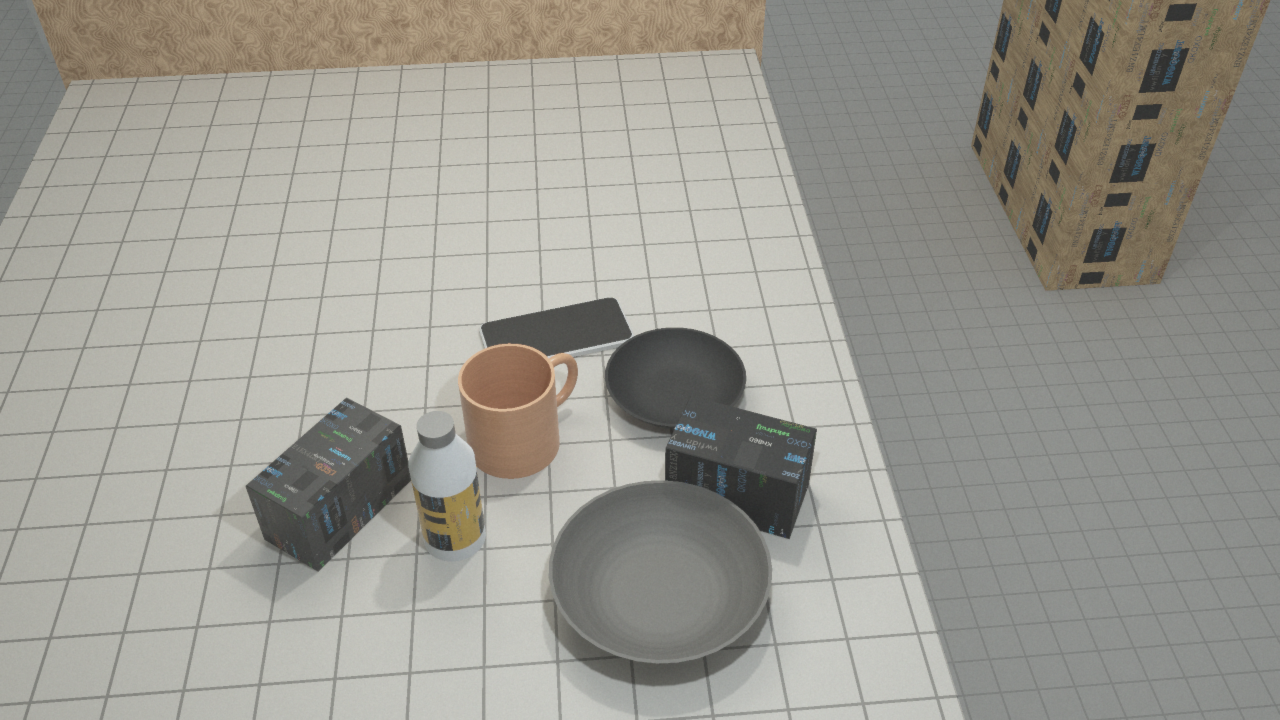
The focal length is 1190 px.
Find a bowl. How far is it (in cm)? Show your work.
Pixel: (660, 571)
Edges: (549, 572), (771, 572)
Size in pixels = 771 − 549 = 222 px
Actual size ≈ 18.5 cm
Depth = focal length × actual size / size in pixels = 1190 × 18.5 / 222 = 99.2 cm
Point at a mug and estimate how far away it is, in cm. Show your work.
Pixel: (517, 429)
Edges: (498, 476), (524, 345)
Size in pixels = √((524 − 498)² + (476 − 345)²) = 134 px
Actual size ≈ 12.4 cm
Depth = focal length × actual size / size in pixels = 1190 × 12.4 / 134 = 110.1 cm
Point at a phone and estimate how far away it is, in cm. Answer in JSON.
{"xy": [563, 328], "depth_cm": 124.9}
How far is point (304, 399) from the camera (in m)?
1.19
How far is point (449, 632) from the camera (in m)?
0.99
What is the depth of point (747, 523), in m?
1.02
